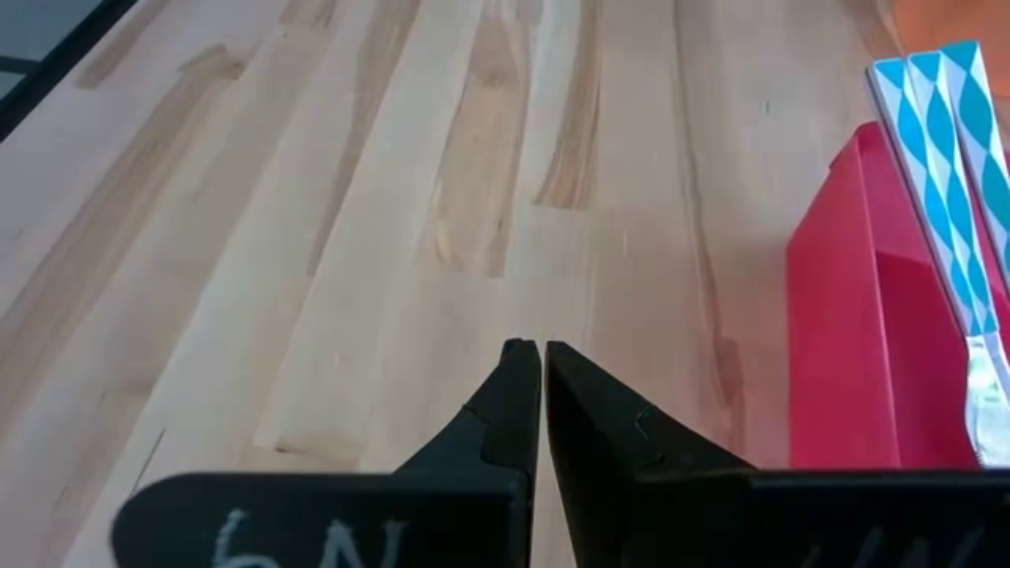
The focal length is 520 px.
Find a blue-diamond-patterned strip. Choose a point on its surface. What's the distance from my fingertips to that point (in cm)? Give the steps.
Where the fingertips would meet: pixel (552, 368), depth ≈ 10.9 cm
Blue-diamond-patterned strip: pixel (889, 71), depth ≈ 21.3 cm
Ahead = object depth - fingertip depth = 21.3 - 10.9 = 10.4 cm
Right of the fingertips ≈ 15.2 cm
Down from the fingertips ≈ -10.6 cm
Distance = √(ahead² + right² + down²) = √(10.4² + 15.2² + (-10.6)²) = 21.2 cm
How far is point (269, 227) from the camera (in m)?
0.25
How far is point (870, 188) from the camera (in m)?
0.23
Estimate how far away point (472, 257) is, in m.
0.25
